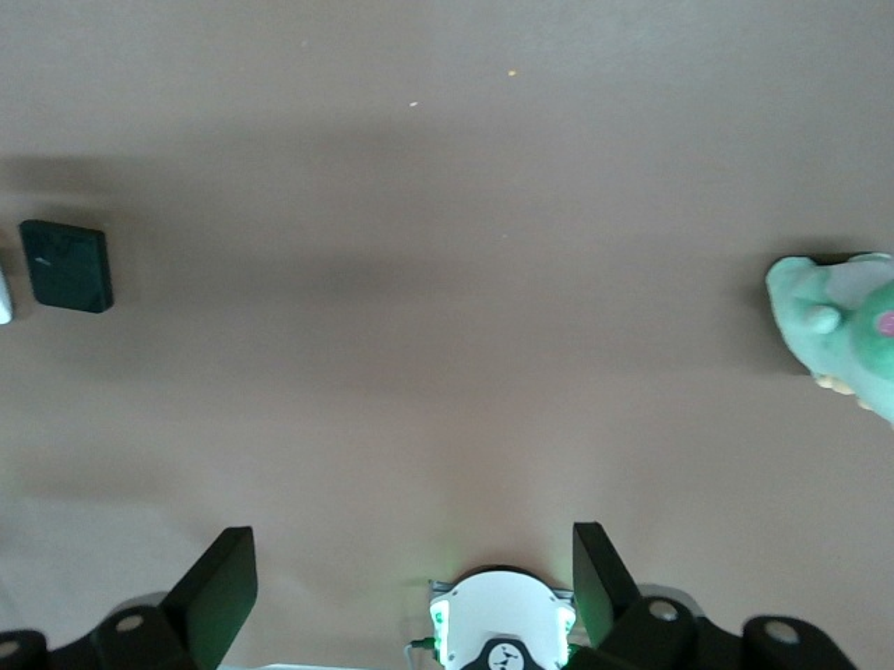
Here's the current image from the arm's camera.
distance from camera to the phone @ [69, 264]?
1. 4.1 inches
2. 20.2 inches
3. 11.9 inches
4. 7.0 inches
2.
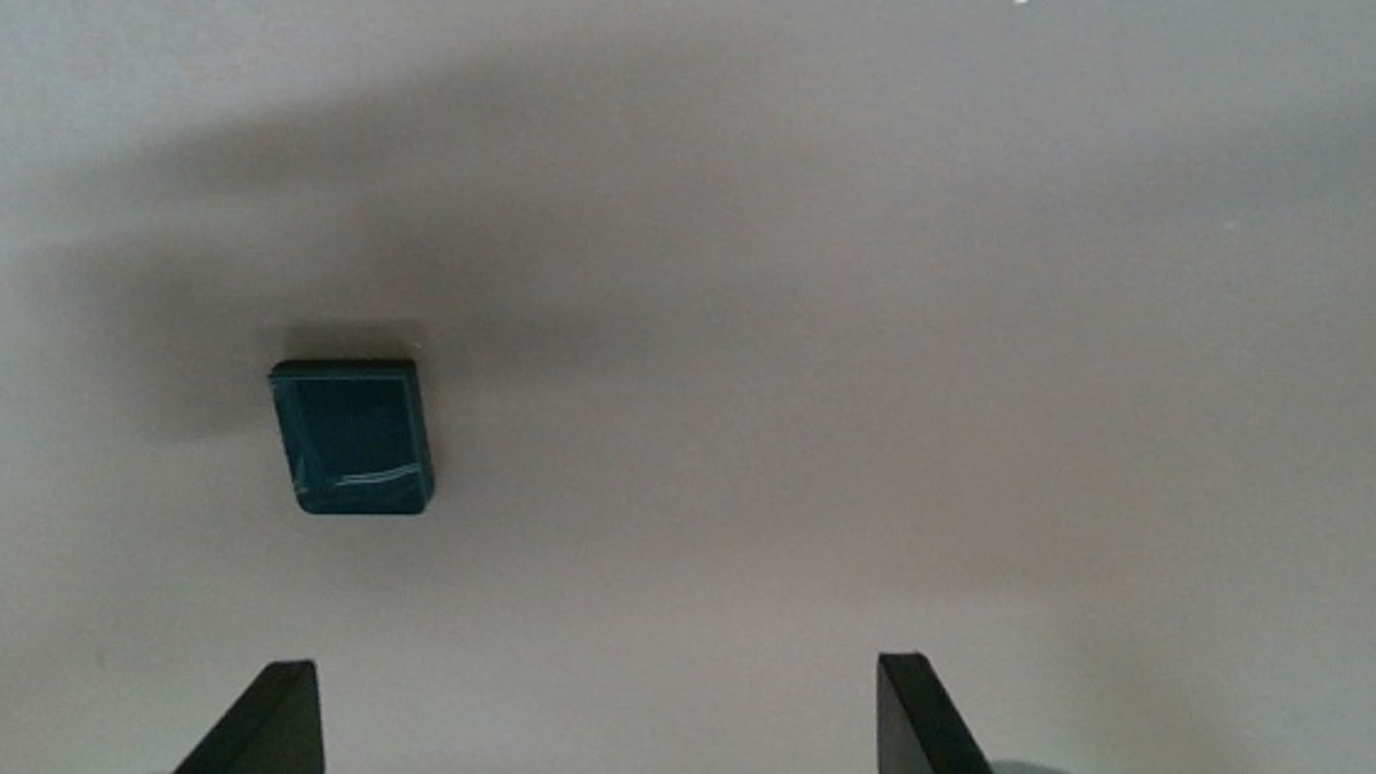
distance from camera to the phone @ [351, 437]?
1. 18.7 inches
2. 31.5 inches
1.
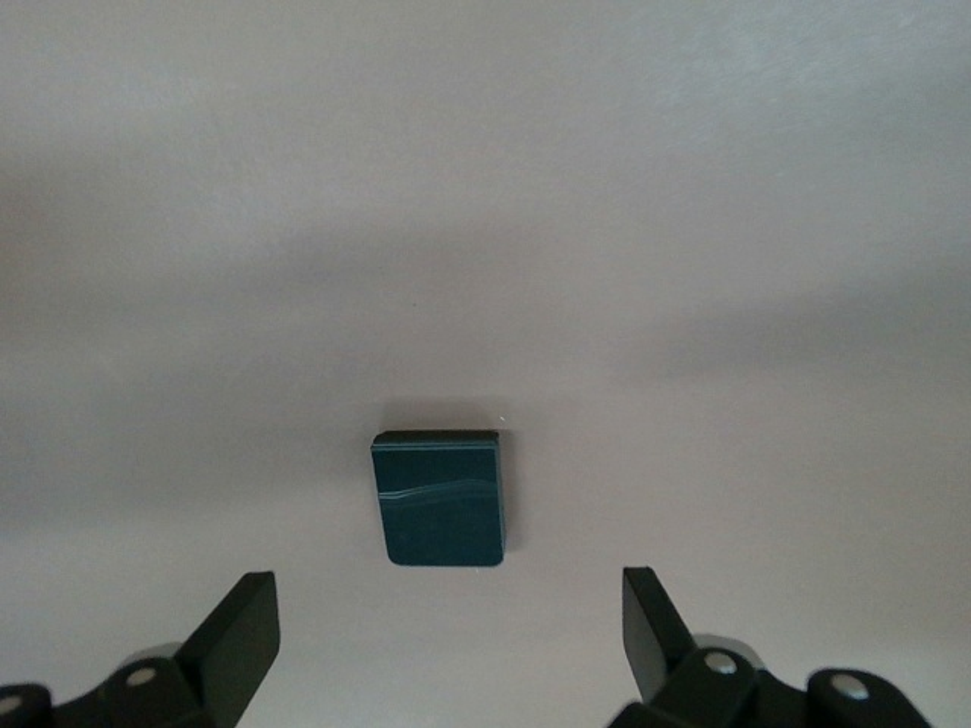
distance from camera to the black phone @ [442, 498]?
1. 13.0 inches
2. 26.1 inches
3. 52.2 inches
1.
